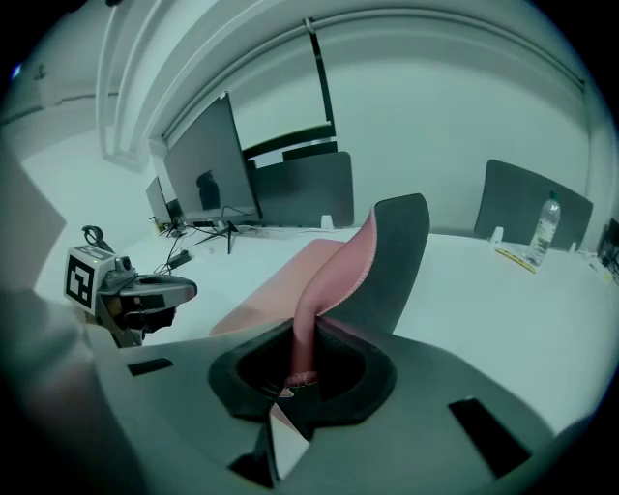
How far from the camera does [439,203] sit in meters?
0.511

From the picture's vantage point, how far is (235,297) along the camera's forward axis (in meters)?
0.298

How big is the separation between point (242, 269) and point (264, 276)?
9.0 centimetres

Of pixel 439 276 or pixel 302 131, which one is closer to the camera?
pixel 439 276

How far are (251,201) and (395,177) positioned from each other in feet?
1.957

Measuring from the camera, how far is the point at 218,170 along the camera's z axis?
385 mm

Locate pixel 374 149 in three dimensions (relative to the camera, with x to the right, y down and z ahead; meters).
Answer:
(0.295, -0.417, 0.540)

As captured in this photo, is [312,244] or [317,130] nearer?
[312,244]

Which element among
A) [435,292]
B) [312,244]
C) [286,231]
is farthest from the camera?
[286,231]

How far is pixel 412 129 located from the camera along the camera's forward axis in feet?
1.408

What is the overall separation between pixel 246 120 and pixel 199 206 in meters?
0.612

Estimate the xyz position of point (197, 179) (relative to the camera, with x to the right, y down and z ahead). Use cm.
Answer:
(-41.3, -24.8, 45.2)

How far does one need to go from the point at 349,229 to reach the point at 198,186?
594 millimetres

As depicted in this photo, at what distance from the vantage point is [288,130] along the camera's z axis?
0.643m

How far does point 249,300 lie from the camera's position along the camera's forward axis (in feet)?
0.939

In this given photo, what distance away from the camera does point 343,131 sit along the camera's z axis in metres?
0.555

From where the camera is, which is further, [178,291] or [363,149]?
[363,149]

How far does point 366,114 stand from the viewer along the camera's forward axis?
1.573ft

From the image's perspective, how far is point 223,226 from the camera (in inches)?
29.36

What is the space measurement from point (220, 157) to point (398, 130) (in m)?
0.682

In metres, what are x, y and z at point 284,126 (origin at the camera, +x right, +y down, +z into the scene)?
(-0.116, -0.621, 0.638)

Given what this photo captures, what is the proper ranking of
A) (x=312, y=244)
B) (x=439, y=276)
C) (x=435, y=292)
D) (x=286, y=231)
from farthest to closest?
(x=286, y=231) > (x=312, y=244) > (x=439, y=276) > (x=435, y=292)

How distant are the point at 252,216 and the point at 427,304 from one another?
1.550 ft
